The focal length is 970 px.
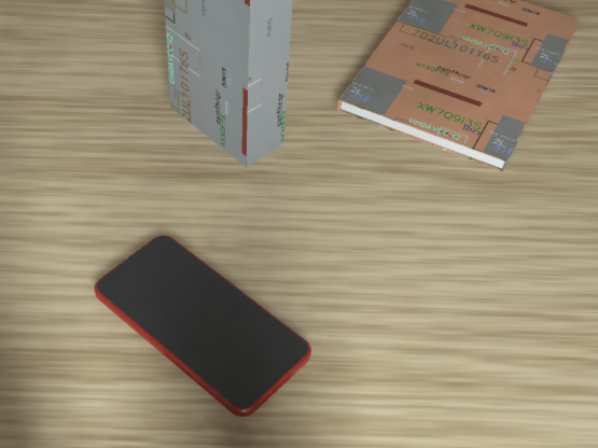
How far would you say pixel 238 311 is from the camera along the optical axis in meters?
0.658

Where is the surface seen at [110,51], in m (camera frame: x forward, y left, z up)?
(0.846, 0.167, 0.153)

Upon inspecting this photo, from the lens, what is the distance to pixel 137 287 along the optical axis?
0.667 meters

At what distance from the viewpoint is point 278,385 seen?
62.4cm

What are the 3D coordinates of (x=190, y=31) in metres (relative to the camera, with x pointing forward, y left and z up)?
(0.716, 0.081, 0.144)

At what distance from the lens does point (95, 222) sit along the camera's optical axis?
2.342 ft

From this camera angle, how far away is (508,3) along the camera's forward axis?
2.959 ft

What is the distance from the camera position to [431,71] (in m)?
0.831

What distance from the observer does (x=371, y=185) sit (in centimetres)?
75.4

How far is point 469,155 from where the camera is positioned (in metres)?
0.780

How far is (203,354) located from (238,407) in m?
0.045

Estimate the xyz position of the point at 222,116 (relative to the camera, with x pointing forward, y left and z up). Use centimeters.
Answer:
(74.6, 5.9, 8.3)

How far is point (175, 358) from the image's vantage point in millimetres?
632
